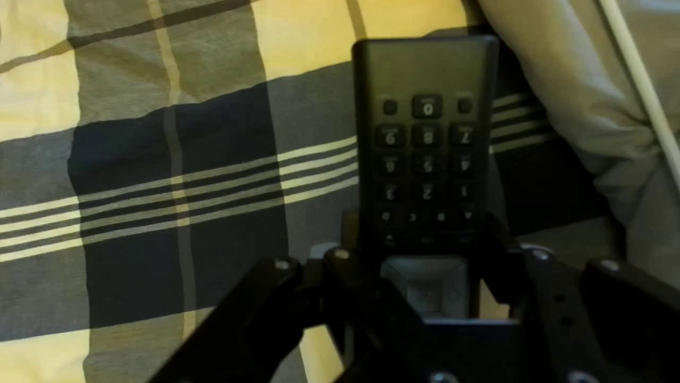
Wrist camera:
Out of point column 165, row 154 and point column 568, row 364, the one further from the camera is point column 165, row 154.
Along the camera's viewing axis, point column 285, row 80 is 0.300 m out.
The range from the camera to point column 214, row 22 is 0.316 m.
